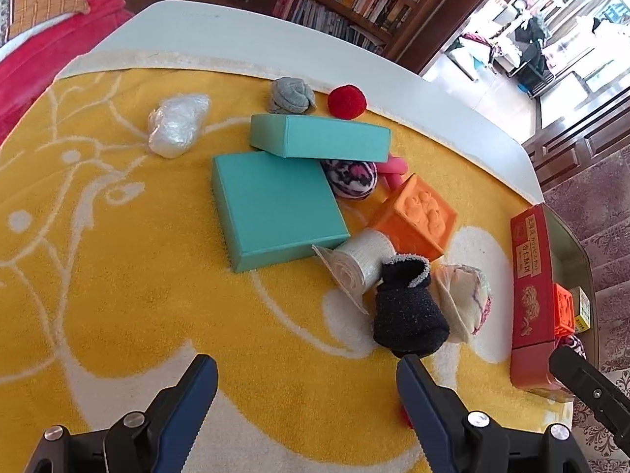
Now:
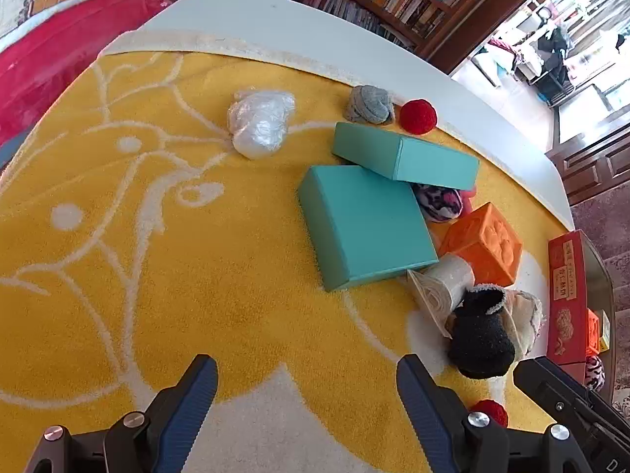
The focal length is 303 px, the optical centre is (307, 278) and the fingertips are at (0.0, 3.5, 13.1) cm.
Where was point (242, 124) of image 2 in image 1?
[154, 127]
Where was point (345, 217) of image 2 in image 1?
[241, 199]
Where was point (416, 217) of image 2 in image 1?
[324, 194]
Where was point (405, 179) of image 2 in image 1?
[300, 155]
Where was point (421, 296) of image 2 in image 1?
[331, 272]
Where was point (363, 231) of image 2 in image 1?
[260, 210]
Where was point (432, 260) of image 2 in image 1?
[341, 234]
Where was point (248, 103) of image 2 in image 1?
[162, 108]
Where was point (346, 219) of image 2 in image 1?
[243, 201]
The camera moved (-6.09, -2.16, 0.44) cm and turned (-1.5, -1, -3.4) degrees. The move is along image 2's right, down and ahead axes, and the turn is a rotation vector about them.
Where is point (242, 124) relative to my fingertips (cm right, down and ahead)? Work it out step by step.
Same point in image 1: (154, 127)
Lens distortion: too large to triangulate
Estimated depth ≈ 18.2 cm
Right of the camera ≈ -4.3 cm
Down from the camera ≈ -10.4 cm
From the fingertips = (right, down, depth) - fingertips = (-4.3, -10.4, 18.2) - (0.0, 3.5, 13.1) = (-4.3, -13.9, 5.1) cm
Between the fingers? no
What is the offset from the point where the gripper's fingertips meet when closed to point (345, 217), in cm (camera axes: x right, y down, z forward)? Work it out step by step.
Same point in image 1: (241, 199)
Lens distortion: small
Without the rotation = (241, 199) rotated by (1.5, 1, 3.4) degrees = (251, 187)
Disparity in x = 251 - 345 = -94 px
Pixels from centre = 251 - 307 = -56 px
Depth = (focal length · move right - pixels from centre · move ahead) / disparity = (303 · (-6.09) - (-56) · 0.44) / (-94) = (-1845.27 - (-24.64)) / (-94) = -1820.63 / (-94) = 19.4 cm
Right of the camera = (x - centre x) · depth / focal length = (345 - 307) · 19.4 / 303 = 2.4 cm
Down from the camera = (y - centre y) · depth / focal length = (217 - 278) · 19.4 / 303 = -3.9 cm
From the fingertips = (right, down, depth) - fingertips = (2.4, -3.9, 19.4) - (0.0, 3.5, 13.1) = (2.4, -7.4, 6.3) cm
Between the fingers? no
